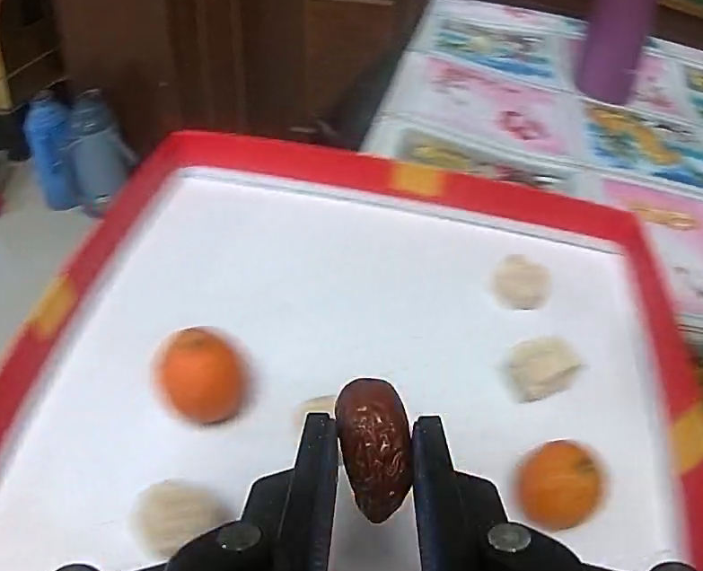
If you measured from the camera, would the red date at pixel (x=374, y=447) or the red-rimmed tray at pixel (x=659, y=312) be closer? the red date
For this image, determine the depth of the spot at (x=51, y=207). 157.7 centimetres
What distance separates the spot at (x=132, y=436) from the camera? 18.6 centimetres
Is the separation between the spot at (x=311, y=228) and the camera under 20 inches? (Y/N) Y
